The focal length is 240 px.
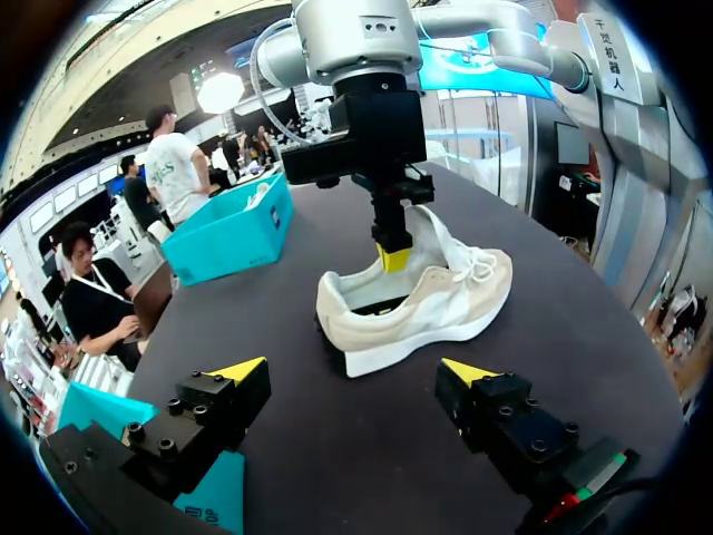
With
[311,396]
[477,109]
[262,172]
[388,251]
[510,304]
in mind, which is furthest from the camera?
[477,109]

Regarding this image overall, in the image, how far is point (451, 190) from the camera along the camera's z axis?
2.246 ft

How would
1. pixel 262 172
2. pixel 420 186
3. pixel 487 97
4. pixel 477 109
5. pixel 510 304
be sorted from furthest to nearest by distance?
pixel 477 109 → pixel 487 97 → pixel 262 172 → pixel 510 304 → pixel 420 186

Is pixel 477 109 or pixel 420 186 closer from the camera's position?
pixel 420 186

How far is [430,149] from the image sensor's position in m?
1.505

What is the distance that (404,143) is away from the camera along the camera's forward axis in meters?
0.157

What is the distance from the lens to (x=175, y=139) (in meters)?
1.021

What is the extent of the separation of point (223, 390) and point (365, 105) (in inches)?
7.18

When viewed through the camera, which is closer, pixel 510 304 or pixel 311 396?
pixel 311 396

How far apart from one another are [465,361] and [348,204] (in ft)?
1.945

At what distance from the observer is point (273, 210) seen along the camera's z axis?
558mm

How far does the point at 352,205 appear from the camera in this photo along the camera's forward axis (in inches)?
27.88

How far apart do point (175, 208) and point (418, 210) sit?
1759 mm

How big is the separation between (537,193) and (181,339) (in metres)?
2.213

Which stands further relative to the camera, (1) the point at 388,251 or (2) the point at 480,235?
(2) the point at 480,235

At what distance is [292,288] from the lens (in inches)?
17.08

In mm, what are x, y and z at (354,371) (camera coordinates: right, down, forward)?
(0, 115, 258)

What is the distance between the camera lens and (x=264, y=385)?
97 mm

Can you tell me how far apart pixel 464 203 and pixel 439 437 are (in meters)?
0.589

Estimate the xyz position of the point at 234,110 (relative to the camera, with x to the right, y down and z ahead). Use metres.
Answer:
(-3.081, -4.157, 4.421)

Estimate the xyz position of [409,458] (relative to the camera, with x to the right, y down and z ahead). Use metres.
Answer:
(0.054, 0.184, 0.175)

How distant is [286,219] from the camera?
0.669 metres

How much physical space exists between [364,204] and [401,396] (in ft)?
1.891
